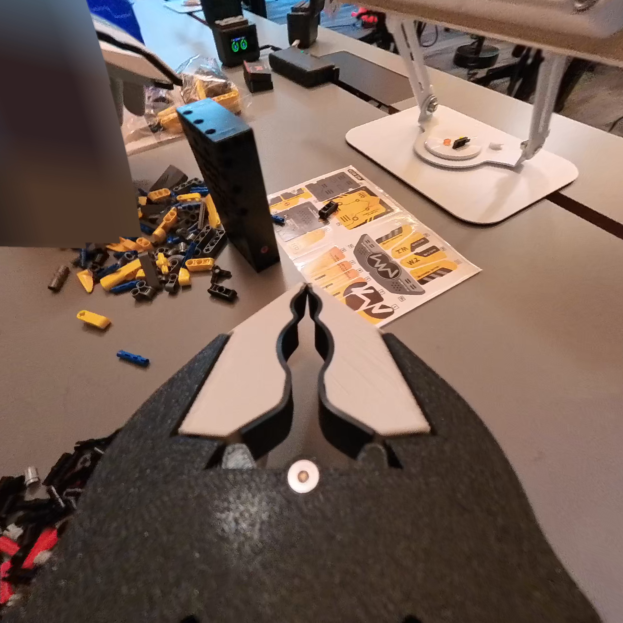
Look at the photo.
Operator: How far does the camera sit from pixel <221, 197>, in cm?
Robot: approximately 18.8 cm
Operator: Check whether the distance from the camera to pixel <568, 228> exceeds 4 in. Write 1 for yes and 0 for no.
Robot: 1
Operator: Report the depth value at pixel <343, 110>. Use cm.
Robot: approximately 38.8 cm
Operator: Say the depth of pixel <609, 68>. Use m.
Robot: approximately 2.214 m
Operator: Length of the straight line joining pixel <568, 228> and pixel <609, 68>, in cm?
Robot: approximately 361.6 cm
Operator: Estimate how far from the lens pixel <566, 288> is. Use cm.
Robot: approximately 20.3 cm
